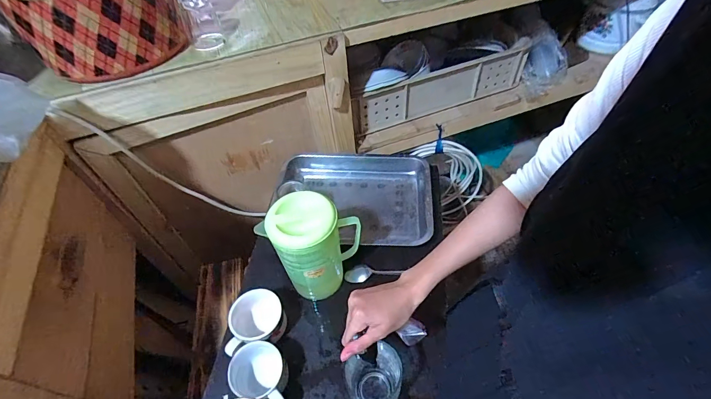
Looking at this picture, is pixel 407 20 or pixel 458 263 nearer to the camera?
pixel 458 263

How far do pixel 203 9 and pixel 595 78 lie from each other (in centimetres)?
122.9

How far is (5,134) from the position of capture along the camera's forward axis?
0.471m

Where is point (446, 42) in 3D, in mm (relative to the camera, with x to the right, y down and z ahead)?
(295, -511, 1122)

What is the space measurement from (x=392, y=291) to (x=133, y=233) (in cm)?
73.7

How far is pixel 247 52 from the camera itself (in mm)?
697

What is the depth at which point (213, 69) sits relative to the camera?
67.9 centimetres

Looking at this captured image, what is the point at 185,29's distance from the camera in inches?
27.63

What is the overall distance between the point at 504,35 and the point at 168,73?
1025 millimetres

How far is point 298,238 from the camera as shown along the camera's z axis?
50.8 centimetres

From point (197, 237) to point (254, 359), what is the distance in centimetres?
49.0

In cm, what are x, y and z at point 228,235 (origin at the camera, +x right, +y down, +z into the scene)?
(-35.7, 10.2, 97.0)

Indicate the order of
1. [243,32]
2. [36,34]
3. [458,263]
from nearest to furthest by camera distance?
[458,263] < [36,34] < [243,32]

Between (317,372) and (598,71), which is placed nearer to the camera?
(317,372)

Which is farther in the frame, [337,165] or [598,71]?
[598,71]

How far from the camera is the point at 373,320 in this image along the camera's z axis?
1.375 ft

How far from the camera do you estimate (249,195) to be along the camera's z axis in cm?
93.3

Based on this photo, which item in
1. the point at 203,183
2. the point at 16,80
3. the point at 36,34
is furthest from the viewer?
the point at 203,183

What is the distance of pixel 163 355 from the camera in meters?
0.775

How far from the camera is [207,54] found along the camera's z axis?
0.694 m

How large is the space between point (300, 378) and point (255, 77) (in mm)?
578

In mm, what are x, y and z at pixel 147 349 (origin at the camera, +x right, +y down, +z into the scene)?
(-455, 329, 757)

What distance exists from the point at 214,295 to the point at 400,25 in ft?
2.462
